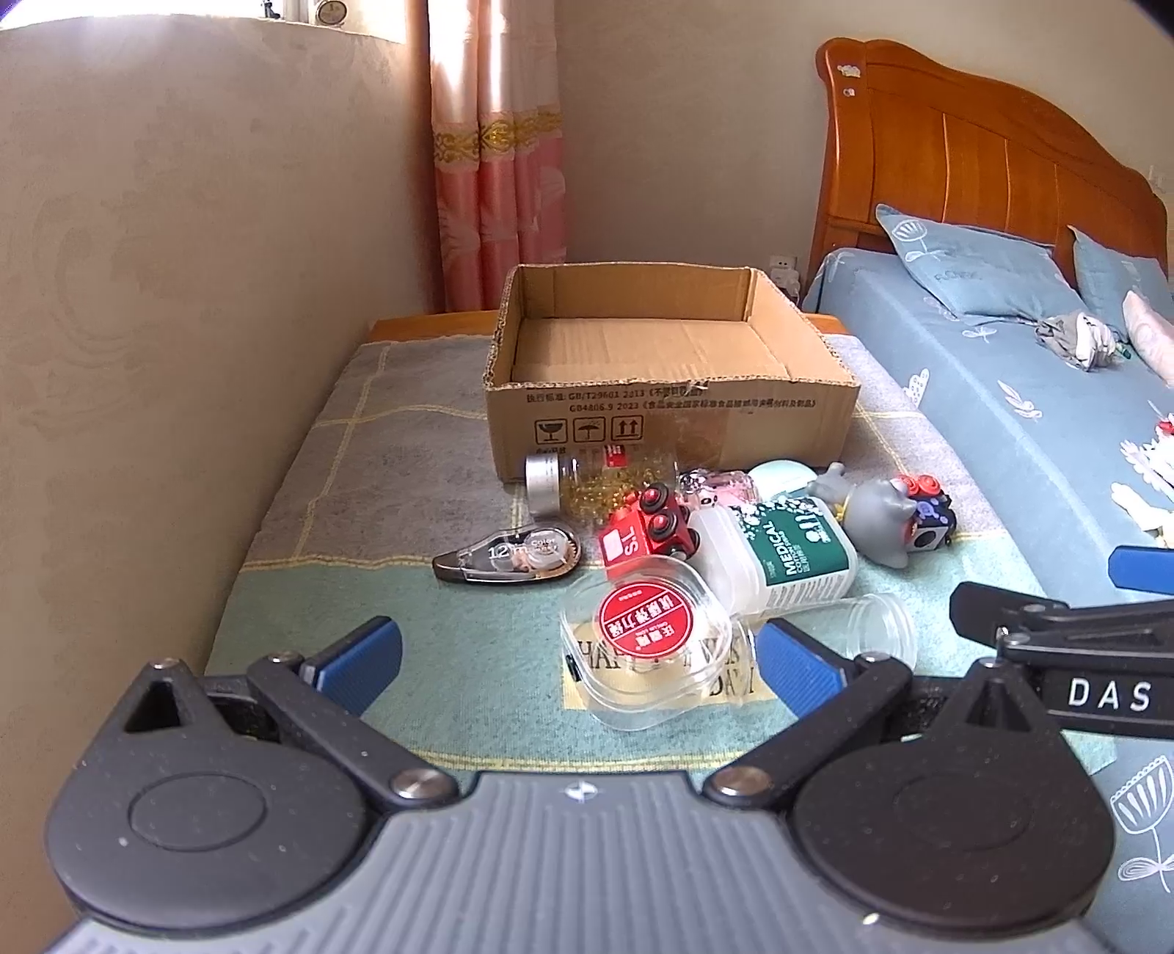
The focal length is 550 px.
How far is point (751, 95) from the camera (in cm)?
111.9
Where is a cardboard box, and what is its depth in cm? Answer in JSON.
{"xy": [698, 359], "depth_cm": 47.8}
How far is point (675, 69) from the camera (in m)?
1.086
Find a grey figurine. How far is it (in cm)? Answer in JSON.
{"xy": [874, 511], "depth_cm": 29.4}
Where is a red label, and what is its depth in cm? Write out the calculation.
Position in the image: (646, 621)
Edge pixels: (596, 620), (692, 620)
Apparent size = 692 - 596 = 96 px
Actual size ≈ 4.5 cm
Depth = focal length · actual size / apparent size = 550 · 4.5 / 96 = 25.8 cm
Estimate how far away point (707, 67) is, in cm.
107.6
